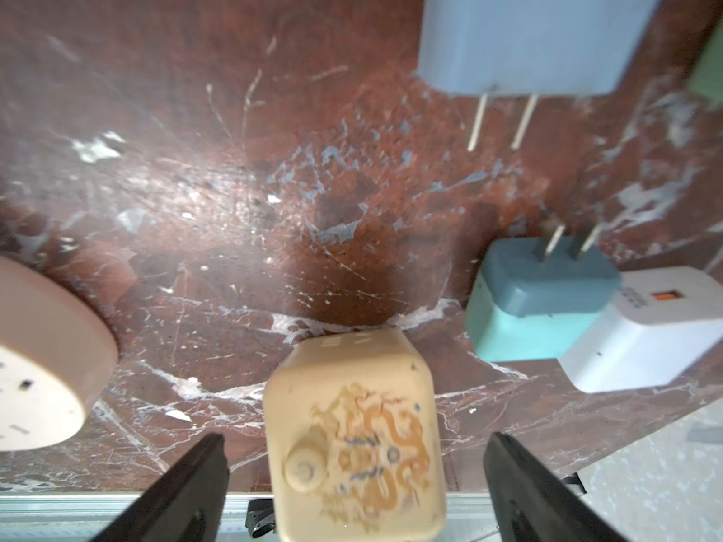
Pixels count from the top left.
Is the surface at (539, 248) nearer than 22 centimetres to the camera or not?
Yes
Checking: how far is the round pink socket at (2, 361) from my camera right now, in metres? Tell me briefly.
The round pink socket at (2, 361) appears at a camera distance of 0.101 metres.
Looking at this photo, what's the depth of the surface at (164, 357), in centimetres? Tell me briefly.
The surface at (164, 357) has a depth from the camera of 15.3 centimetres.
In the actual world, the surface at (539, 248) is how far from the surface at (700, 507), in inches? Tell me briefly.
The distance from the surface at (539, 248) to the surface at (700, 507) is 15.6 inches.
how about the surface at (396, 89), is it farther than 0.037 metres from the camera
Yes
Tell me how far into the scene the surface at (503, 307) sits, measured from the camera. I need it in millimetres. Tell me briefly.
Relative to the camera, the surface at (503, 307) sits at a depth of 112 millimetres.
